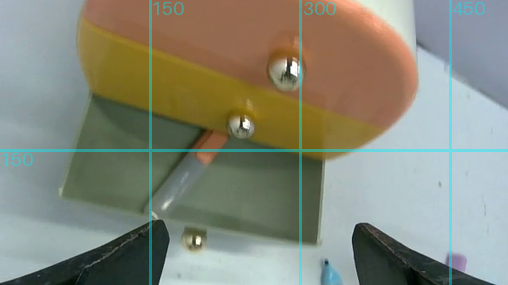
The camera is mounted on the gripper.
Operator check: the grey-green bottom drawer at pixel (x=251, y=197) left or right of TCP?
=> left
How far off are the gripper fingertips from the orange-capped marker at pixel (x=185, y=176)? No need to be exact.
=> about 21 cm
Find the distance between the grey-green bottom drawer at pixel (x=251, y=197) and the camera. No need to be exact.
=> about 37 cm
